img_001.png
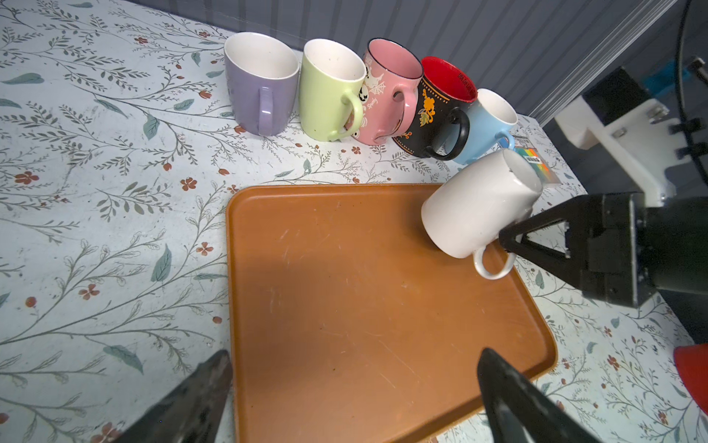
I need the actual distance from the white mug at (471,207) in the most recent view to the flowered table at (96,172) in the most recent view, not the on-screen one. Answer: 384 millimetres
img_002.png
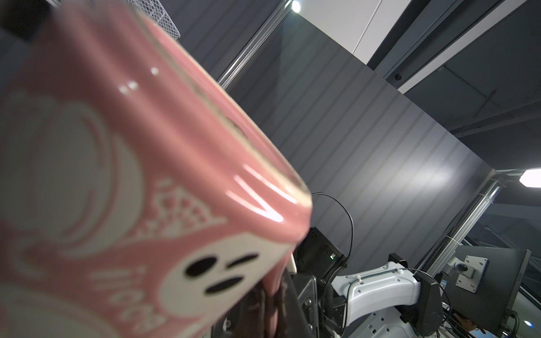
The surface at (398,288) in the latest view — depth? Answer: 351 millimetres
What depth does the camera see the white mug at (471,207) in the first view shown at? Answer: 252 millimetres
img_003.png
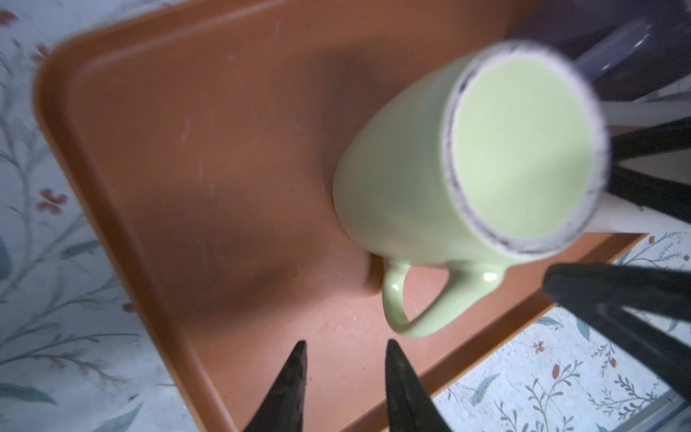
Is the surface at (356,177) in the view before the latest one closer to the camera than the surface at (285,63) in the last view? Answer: no
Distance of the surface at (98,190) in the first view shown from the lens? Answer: 245 millimetres
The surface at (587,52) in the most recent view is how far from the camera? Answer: 127 millimetres
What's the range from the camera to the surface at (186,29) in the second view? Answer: 505 millimetres
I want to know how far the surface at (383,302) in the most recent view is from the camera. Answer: 150 millimetres
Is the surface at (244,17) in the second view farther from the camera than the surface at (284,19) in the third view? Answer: yes
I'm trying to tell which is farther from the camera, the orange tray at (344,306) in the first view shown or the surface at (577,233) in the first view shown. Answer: the orange tray at (344,306) in the first view shown
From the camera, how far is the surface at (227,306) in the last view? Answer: 147 millimetres
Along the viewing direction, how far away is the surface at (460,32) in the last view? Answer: 182 millimetres
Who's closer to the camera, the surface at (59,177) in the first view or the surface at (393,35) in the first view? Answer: the surface at (59,177) in the first view
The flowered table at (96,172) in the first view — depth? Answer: 253 millimetres
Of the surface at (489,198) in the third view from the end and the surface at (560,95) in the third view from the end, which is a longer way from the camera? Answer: the surface at (560,95) in the third view from the end
